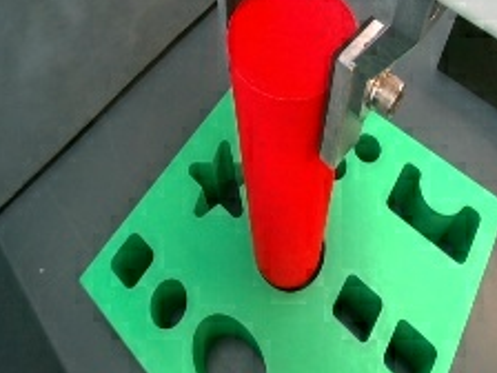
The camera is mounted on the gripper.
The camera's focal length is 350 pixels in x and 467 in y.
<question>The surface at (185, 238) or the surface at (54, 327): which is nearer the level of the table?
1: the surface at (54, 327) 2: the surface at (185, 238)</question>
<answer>1</answer>
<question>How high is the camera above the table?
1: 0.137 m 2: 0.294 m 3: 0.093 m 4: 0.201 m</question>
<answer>2</answer>
